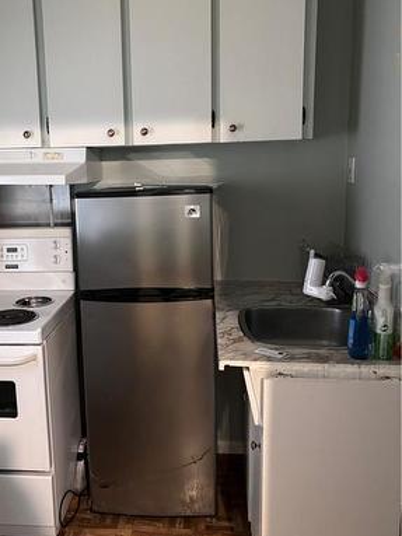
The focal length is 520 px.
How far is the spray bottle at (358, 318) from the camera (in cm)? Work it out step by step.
Edges: (359, 266), (358, 360)
True size ≈ 27.6 cm
Size in pixels = √((359 − 358)² + (360 − 266)²) = 94 px
Depth = focal length × true size ÷ size in pixels = 520 × 27.6 ÷ 94 = 152.7 cm
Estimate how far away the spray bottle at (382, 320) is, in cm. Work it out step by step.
Edges: (384, 268), (383, 360)
True size ≈ 26.7 cm
Size in pixels = √((384 − 383)² + (360 − 268)²) = 92 px
Depth = focal length × true size ÷ size in pixels = 520 × 26.7 ÷ 92 = 150.9 cm
